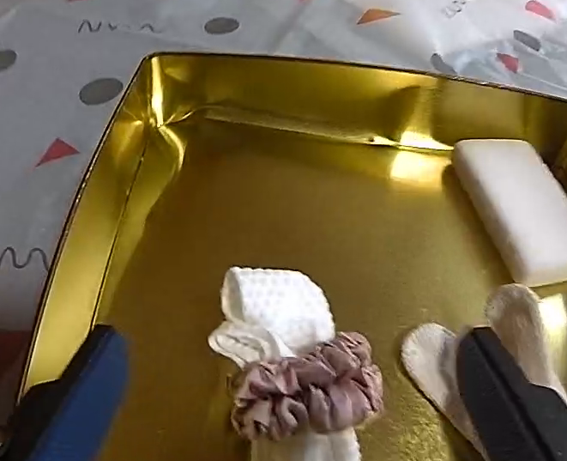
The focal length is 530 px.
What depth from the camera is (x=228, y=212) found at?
271mm

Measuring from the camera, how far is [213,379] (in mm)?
214

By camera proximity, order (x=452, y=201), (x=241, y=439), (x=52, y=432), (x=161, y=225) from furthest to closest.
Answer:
(x=452, y=201) → (x=161, y=225) → (x=241, y=439) → (x=52, y=432)

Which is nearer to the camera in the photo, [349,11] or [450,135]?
[450,135]

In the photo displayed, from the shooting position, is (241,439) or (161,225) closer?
(241,439)

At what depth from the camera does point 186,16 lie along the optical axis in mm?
395

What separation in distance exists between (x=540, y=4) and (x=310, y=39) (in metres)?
0.295

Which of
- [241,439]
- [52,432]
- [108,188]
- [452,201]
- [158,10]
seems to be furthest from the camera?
[158,10]

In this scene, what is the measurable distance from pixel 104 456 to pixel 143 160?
0.164 meters

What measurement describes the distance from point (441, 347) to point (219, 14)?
1.030ft

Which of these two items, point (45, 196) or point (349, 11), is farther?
point (349, 11)

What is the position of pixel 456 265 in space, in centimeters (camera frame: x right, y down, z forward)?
(8.9, 1.9, 26.2)

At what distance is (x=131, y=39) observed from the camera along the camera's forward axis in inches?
14.59

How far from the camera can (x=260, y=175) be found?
29.0 cm

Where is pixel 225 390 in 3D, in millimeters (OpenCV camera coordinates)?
(-24, 66, 211)

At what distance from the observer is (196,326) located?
0.229 metres

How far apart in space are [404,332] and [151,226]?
0.439ft

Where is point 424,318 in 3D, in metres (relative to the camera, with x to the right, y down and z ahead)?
(0.066, 0.042, 0.241)

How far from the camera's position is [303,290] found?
19.4 centimetres

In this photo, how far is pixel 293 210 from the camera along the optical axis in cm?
27.5

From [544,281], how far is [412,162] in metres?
0.107

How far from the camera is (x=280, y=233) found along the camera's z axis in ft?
0.870

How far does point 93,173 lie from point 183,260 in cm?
6.2
